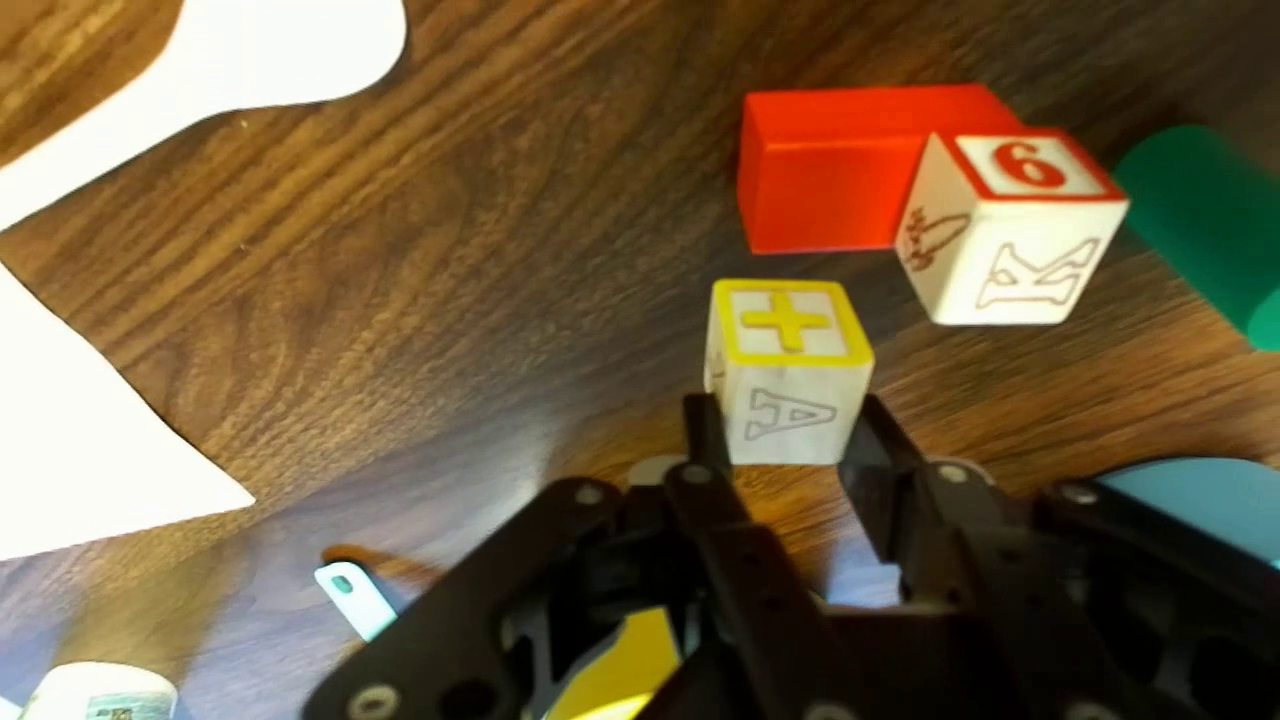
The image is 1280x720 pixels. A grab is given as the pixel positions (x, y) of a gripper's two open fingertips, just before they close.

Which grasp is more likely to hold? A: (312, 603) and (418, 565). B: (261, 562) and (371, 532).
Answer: A

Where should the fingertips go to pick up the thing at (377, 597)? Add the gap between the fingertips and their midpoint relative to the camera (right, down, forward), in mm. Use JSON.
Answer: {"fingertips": [[318, 592], [399, 568]], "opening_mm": 42, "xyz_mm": [-123, 93, 314]}

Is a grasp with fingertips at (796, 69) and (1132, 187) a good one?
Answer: Yes

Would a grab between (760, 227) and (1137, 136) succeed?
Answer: Yes

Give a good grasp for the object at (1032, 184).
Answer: [[876, 282], [924, 74]]

